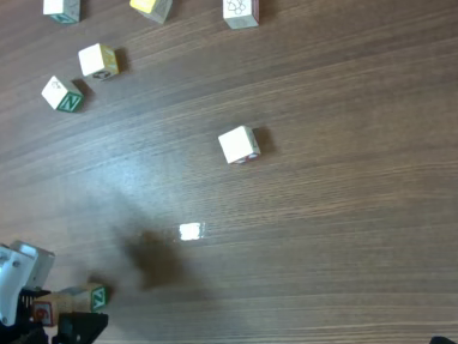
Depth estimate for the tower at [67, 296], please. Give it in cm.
44.3 cm
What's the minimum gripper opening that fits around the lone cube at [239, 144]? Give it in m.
0.035 m
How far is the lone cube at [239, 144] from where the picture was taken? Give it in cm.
40.4 cm
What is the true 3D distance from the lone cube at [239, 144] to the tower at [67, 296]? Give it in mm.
260 mm
